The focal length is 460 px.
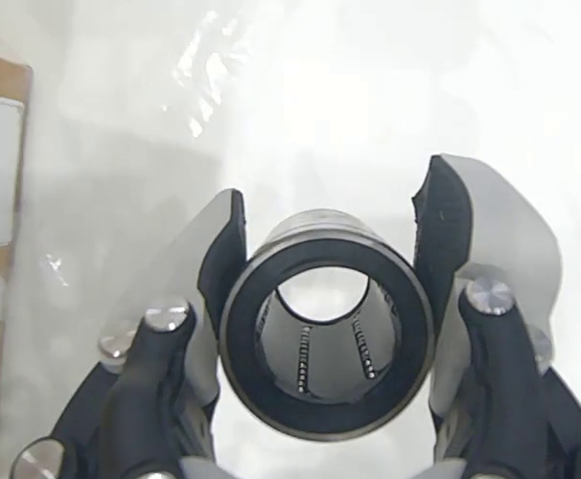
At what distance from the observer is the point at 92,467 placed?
0.08 m

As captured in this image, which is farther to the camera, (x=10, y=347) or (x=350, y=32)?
(x=10, y=347)

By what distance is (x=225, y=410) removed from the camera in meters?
0.25

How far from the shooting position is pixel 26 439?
0.27 metres

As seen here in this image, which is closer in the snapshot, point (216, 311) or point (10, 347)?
point (216, 311)

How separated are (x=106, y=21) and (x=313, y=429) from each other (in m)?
0.23

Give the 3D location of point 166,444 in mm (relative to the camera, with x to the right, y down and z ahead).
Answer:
(-19, 31, 73)

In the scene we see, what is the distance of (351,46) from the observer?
0.721 feet

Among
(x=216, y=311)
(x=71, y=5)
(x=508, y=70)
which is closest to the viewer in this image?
(x=216, y=311)

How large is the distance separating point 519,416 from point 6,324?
0.909 feet

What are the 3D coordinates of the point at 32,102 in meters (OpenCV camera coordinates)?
(-0.139, -0.074, 0.251)

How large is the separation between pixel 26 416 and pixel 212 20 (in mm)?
238

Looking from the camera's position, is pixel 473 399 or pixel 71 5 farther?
pixel 71 5

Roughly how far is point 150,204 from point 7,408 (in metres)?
0.14

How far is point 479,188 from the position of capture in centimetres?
10.0

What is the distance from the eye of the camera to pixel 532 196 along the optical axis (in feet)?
0.70

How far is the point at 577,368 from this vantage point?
219 millimetres

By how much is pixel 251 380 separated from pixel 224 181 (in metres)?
0.15

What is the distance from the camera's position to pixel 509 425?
68 mm

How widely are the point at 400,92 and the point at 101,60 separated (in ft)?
0.52

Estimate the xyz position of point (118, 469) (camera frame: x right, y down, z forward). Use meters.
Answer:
(-0.025, 0.033, 0.072)

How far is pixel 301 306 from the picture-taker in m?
0.24

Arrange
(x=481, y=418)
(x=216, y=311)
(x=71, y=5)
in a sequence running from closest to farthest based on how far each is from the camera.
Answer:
(x=481, y=418) < (x=216, y=311) < (x=71, y=5)
